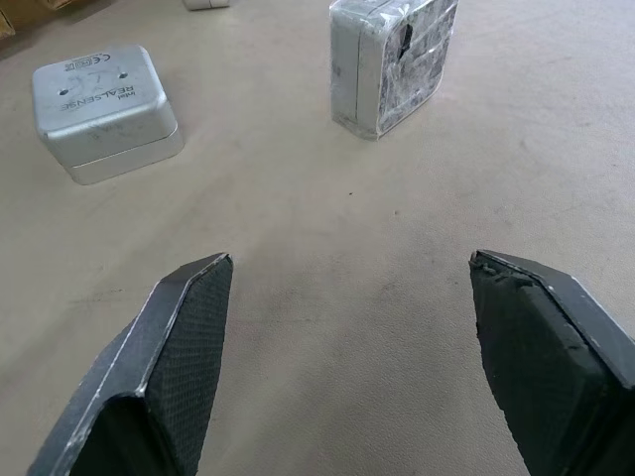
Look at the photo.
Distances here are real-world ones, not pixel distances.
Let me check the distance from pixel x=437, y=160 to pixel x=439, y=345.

2.8 inches

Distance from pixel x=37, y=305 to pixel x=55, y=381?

1.0 inches

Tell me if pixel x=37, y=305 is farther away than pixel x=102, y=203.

no

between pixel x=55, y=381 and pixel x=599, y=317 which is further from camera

pixel x=55, y=381

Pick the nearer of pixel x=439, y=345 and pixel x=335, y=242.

pixel x=439, y=345

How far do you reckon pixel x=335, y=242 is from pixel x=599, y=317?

2.9 inches

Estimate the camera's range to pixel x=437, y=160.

5.6 inches

